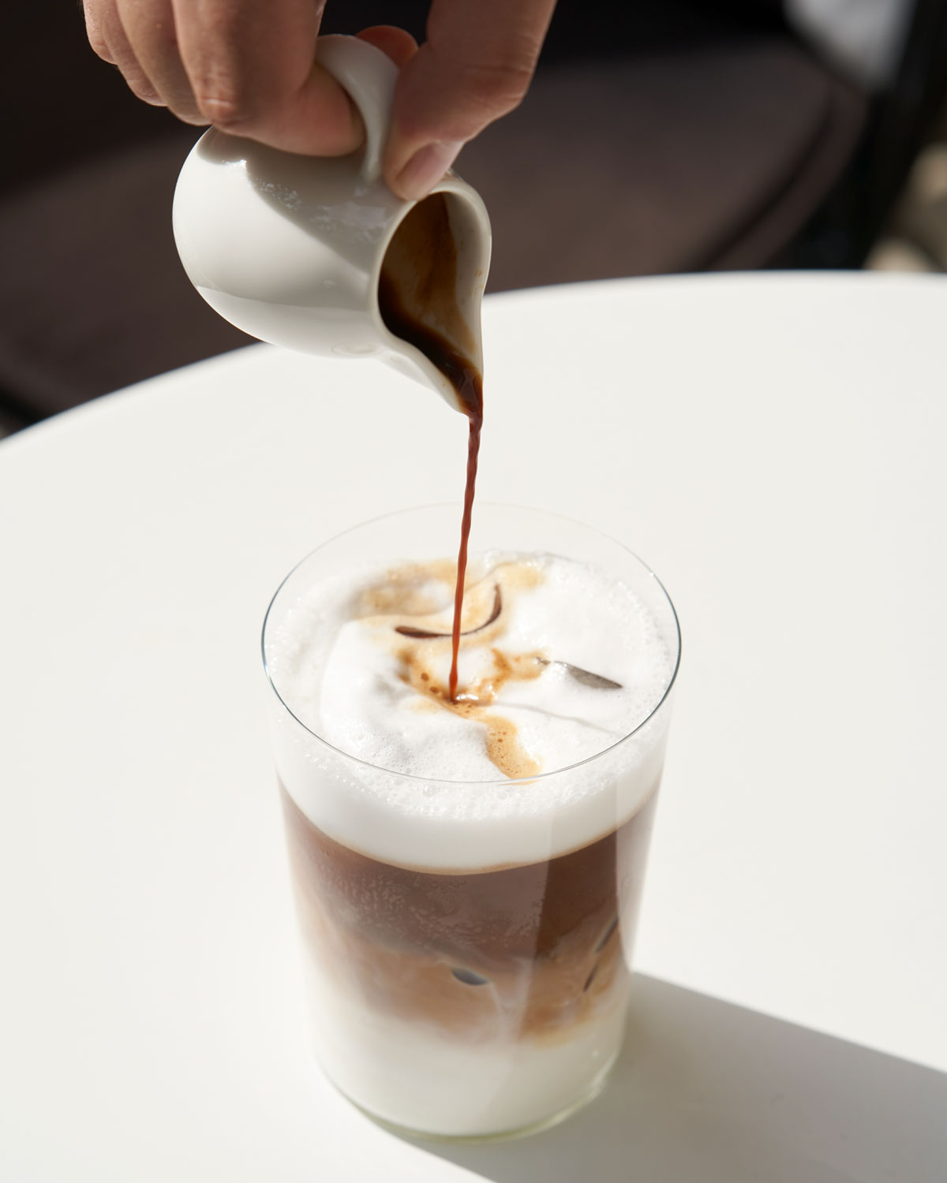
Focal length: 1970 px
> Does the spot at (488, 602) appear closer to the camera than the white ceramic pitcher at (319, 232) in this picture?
no
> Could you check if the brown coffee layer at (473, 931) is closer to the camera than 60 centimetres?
yes
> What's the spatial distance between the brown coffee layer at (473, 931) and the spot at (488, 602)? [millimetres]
~82 millimetres
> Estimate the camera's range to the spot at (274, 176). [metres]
~0.364 metres
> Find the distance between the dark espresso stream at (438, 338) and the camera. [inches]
~16.0 inches
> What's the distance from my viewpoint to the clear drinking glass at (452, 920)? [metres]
~0.390 metres
